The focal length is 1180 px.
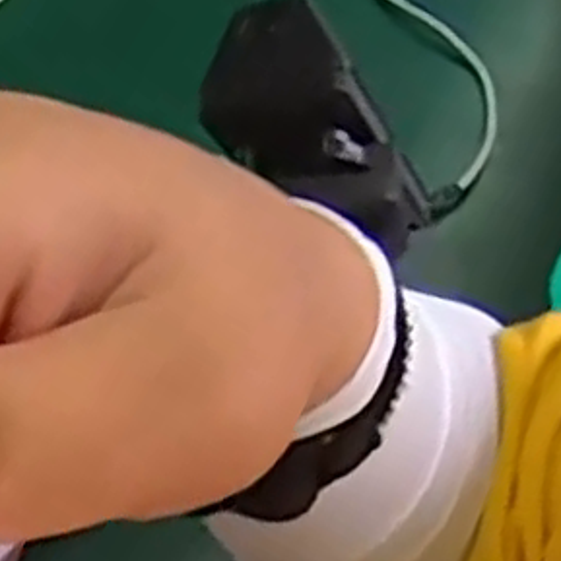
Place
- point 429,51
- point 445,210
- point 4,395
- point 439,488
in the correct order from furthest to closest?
point 429,51, point 445,210, point 439,488, point 4,395

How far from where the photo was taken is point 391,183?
246mm

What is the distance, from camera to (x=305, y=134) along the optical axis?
23.8cm

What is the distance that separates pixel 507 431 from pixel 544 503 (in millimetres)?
21

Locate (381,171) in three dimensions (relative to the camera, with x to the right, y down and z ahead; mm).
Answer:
(21, -22, 244)

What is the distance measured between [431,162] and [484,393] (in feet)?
1.206

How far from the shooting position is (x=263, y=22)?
0.797 ft

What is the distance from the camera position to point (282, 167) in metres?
0.243

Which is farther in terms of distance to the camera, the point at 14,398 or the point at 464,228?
the point at 464,228

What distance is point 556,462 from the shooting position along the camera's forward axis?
0.977 ft

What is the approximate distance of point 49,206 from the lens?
0.437ft

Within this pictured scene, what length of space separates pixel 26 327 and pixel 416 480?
167 millimetres

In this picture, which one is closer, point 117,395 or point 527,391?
point 117,395

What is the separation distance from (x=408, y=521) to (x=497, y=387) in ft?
0.166

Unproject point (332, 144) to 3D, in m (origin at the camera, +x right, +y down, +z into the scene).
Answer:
(0.011, -0.027, 0.238)

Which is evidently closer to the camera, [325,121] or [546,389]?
[325,121]

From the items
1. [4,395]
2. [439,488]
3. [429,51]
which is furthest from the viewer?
[429,51]

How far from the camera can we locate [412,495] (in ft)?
0.942

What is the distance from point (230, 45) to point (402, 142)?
0.438 metres

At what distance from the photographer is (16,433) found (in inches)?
4.92

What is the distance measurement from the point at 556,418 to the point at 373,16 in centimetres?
37.0

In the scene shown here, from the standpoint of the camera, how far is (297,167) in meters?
0.242

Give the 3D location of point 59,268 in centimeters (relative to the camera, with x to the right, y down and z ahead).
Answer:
(-2.5, -0.1, 13.4)
